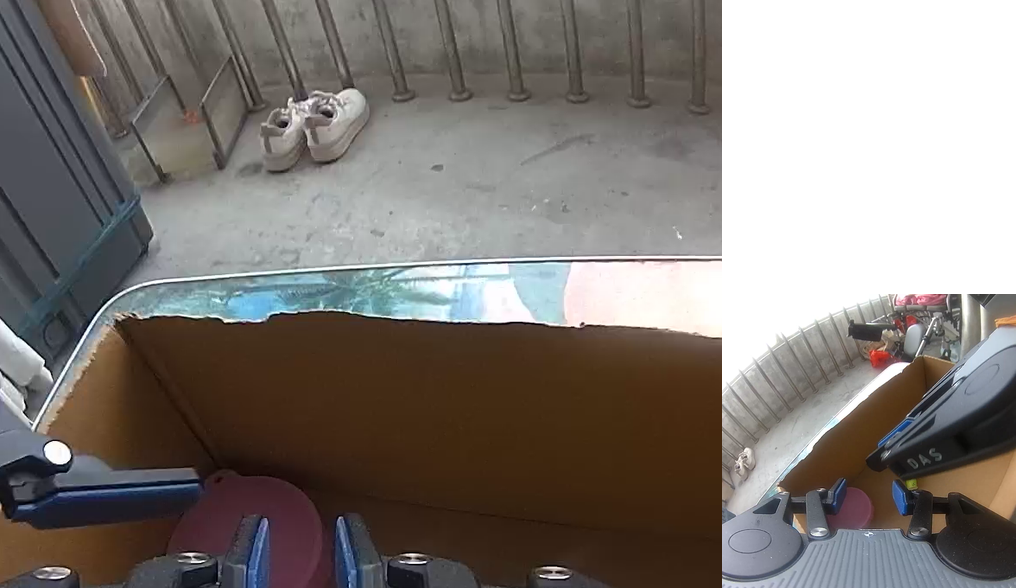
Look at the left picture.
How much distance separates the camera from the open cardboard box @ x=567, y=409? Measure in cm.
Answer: 19.5 cm.
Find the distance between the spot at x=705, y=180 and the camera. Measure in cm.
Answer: 116.1 cm.
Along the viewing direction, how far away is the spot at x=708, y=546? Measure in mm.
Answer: 216 mm.
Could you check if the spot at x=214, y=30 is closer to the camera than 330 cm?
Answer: Yep.
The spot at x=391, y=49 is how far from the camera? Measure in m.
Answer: 1.581 m.
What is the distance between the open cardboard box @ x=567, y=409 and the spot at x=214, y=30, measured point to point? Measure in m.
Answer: 1.756 m.
